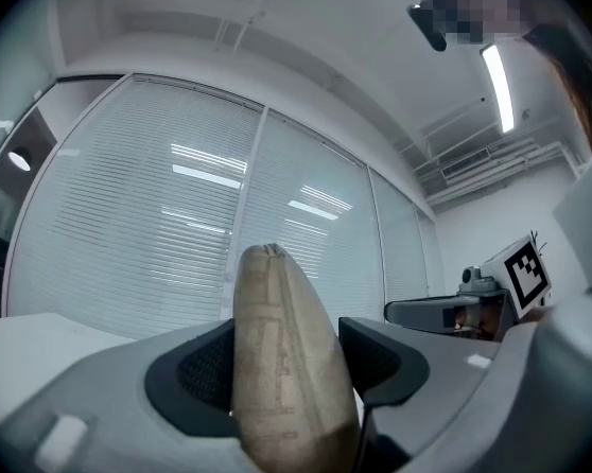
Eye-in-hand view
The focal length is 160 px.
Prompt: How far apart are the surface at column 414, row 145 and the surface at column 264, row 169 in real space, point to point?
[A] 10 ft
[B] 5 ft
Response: A

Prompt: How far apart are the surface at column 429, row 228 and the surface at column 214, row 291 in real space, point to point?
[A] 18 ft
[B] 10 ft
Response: B

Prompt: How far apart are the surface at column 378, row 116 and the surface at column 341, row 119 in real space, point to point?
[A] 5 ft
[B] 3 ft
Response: B

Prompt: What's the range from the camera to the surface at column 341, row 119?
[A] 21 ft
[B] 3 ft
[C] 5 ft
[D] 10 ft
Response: C

